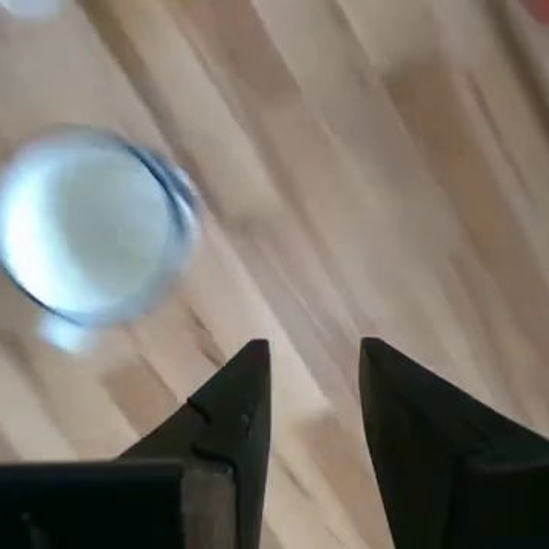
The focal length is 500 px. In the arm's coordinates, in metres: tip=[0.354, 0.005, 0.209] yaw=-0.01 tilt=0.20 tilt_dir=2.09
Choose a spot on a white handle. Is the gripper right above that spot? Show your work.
White handle: at (67, 334)
Spot straight below the gripper: (322, 243)
Offset right in the picture ≈ -0.175 m
Offset up in the picture ≈ -0.065 m
Picture right, in the arm's axes = (cos(yaw), sin(yaw)) = (cos(-0.01), sin(-0.01)) = (1.000, -0.010)
Picture up, in the arm's axes = (-sin(yaw), cos(yaw)) = (0.010, 1.000)
Move = offset right × picture right + offset up × picture up = -0.175 × (1.000, -0.010) + (-0.065) × (0.010, 1.000) = (-0.176, -0.063) m
New position = tip + move = (0.354, 0.005) + (-0.176, -0.063) = (0.178, -0.058) m
Length of the move = √((-0.176)² + (-0.063)²) = 0.187 m
Lined up (within 0.02 m)? 0.187 ≥ 0.02, so no
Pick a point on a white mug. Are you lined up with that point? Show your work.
White mug: at (95, 221)
Spot straight below the gripper: (322, 243)
Offset right in the picture ≈ -0.100 m
Offset up in the picture ≈ 0.022 m
Picture right, in the arm's axes = (cos(yaw), sin(yaw)) = (cos(-0.01), sin(-0.01)) = (1.000, -0.010)
Picture up, in the arm's axes = (-sin(yaw), cos(yaw)) = (0.010, 1.000)
Move = offset right × picture right + offset up × picture up = -0.100 × (1.000, -0.010) + 0.022 × (0.010, 1.000) = (-0.100, 0.023) m
New position = tip + move = (0.354, 0.005) + (-0.100, 0.023) = (0.254, 0.028) m
Length of the move = √((-0.100)² + 0.023²) = 0.103 m
Lined up (within 0.02 m)? 0.103 ≥ 0.02, so no
